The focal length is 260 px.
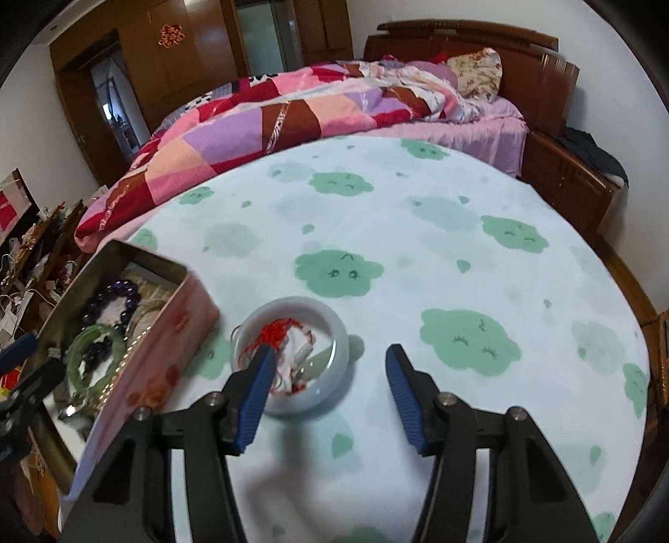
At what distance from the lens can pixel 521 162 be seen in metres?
0.884

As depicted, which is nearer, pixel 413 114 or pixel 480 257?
pixel 480 257

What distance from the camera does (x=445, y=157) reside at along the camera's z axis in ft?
0.870

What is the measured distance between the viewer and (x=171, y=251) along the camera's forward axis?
23.3cm

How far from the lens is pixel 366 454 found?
11.2 centimetres

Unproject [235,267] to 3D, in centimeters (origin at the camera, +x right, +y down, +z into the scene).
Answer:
(-7.7, -1.5, 20.9)

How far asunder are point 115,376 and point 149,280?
0.108 metres

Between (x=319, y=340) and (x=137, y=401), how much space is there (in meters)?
0.126

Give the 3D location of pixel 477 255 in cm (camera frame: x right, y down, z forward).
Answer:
(12.0, -2.4, 17.7)

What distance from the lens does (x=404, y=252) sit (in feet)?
0.625

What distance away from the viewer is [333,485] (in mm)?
103

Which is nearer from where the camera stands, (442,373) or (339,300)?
(442,373)

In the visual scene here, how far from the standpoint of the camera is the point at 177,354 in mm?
146

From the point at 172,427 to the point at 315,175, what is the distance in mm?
275

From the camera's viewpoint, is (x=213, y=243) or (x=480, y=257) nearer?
(x=480, y=257)

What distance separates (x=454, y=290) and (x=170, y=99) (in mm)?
3307

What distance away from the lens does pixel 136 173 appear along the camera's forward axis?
25.20 inches
